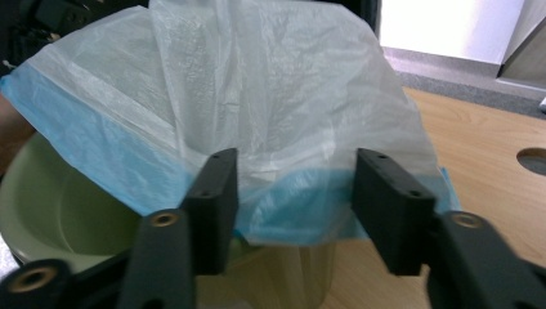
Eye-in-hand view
Of the bag at (258, 83) and the spot at (389, 50), which is a longer way from the camera? Answer missing if you can't see it. The spot at (389, 50) sits farther back.
If you stretched a string from the blue hem at (290, 215) straight to the spot at (255, 214), how long would it be? Answer missing if you can't see it. About 1.3 cm apart.
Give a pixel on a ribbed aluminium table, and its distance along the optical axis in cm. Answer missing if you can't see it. missing
